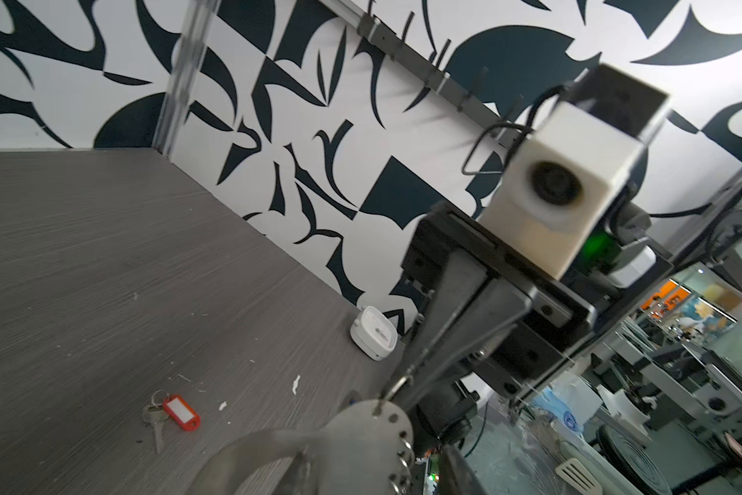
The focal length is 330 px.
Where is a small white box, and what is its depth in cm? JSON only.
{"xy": [374, 338], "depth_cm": 63.1}
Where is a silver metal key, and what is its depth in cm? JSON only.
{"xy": [156, 425], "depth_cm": 35.0}
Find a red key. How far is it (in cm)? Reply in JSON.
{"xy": [181, 412], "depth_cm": 37.2}
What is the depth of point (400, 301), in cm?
79.8
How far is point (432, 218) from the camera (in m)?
0.179
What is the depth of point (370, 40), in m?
0.613
